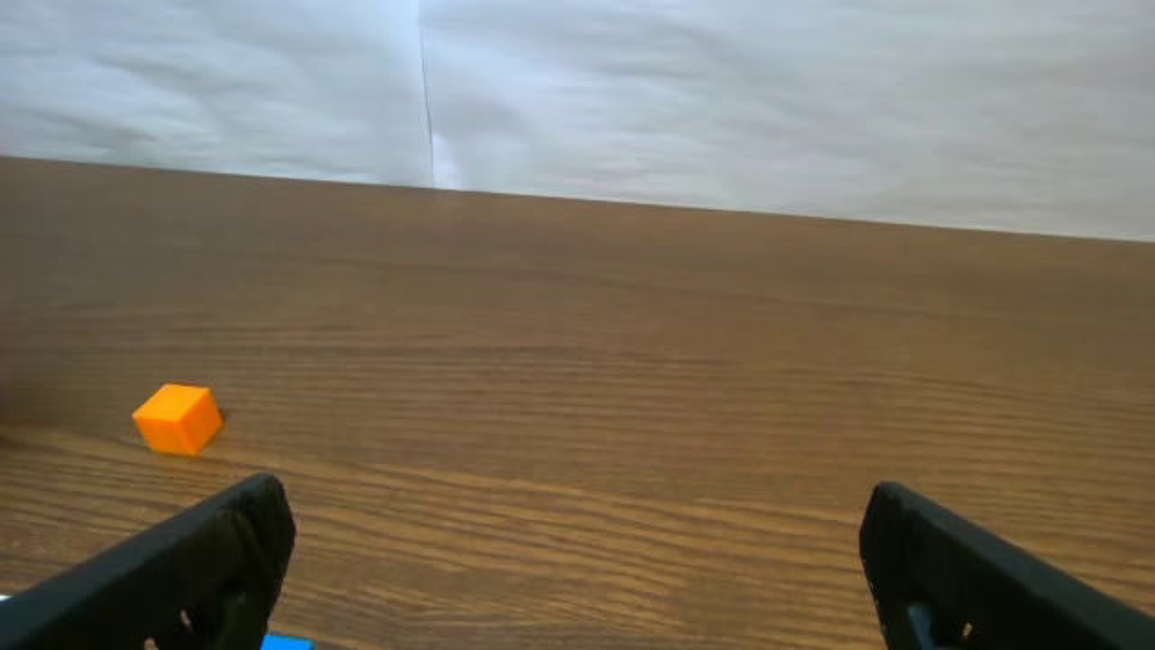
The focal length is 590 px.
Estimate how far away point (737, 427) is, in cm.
35.1
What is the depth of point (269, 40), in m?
0.578
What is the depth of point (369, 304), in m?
0.450
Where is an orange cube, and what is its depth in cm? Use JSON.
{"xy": [177, 416], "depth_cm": 31.1}
